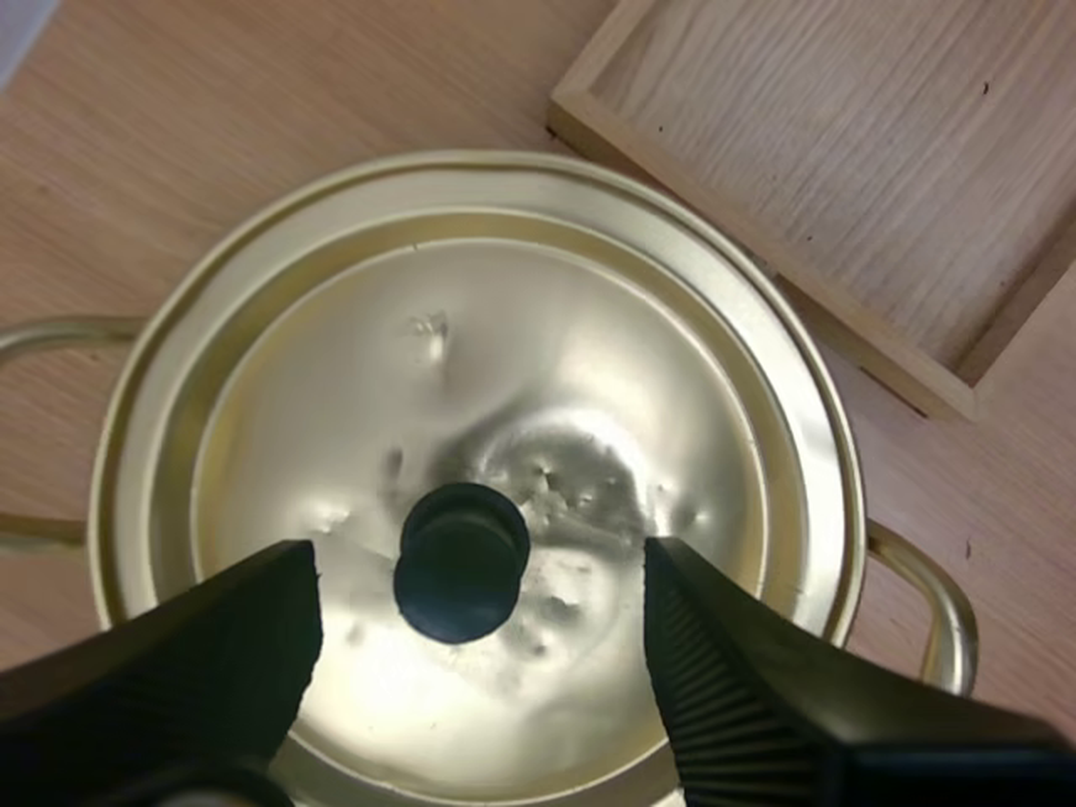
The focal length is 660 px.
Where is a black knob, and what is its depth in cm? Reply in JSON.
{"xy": [463, 562], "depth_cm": 11.6}
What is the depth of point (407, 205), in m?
0.14
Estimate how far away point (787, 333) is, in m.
0.14
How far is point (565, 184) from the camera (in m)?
0.13
